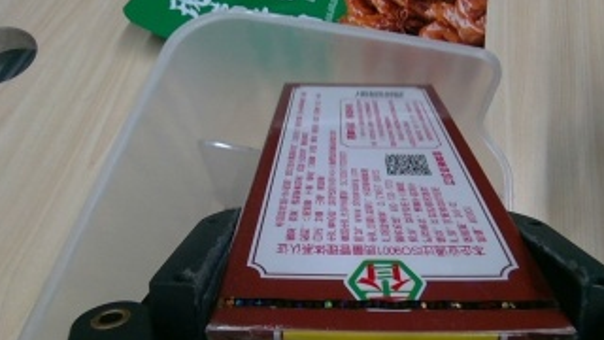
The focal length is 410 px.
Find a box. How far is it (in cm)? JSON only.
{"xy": [389, 310], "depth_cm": 6.9}
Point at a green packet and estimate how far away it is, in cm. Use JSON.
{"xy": [163, 6], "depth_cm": 26.2}
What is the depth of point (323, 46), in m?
0.16
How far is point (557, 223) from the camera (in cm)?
22.9
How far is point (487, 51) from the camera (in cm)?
15.4
